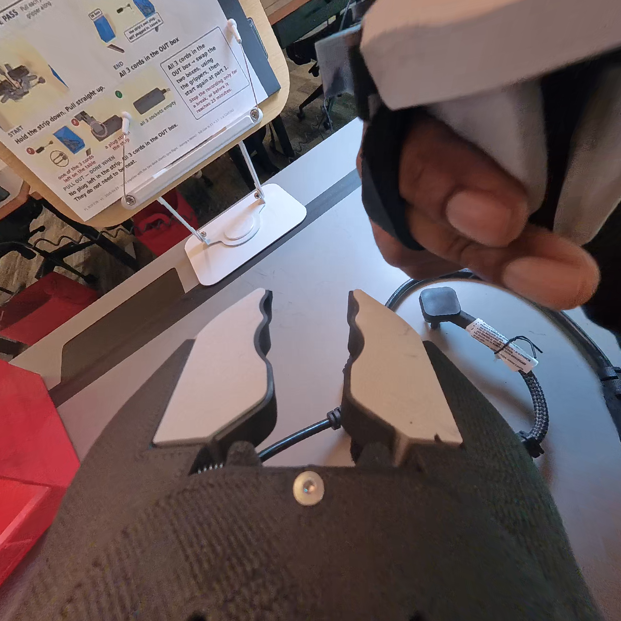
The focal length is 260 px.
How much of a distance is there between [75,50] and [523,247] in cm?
44.2

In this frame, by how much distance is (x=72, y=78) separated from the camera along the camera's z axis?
0.277 meters

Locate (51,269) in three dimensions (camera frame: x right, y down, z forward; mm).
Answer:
(-2027, -322, 2037)

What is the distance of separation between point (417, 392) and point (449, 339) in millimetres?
236

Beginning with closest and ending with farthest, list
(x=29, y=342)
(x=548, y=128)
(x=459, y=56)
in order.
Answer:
(x=459, y=56)
(x=548, y=128)
(x=29, y=342)

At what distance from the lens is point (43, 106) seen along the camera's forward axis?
27.7 centimetres

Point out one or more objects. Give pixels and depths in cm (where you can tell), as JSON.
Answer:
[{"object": "grey table", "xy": [312, 255], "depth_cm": 40.5}, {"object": "white stand", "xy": [242, 232], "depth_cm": 47.3}, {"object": "red bin", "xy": [23, 437], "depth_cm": 31.3}, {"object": "flat black plug", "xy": [438, 304], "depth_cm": 25.7}, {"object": "thin black cord", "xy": [299, 433]}, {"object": "white tag", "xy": [497, 343], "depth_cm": 23.0}]

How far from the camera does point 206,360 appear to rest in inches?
3.30

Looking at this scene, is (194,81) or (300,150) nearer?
(194,81)

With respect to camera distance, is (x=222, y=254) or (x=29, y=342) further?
(x=29, y=342)

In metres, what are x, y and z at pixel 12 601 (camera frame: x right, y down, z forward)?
(-0.328, 0.320, 0.287)

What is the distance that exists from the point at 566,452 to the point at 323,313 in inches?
10.10

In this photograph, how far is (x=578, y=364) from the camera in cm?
23.2

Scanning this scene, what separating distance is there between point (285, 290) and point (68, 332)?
46.0 centimetres

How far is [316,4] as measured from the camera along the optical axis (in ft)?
4.139

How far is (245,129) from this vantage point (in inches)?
13.46

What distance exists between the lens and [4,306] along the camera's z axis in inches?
65.17

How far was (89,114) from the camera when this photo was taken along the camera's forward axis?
0.292 metres
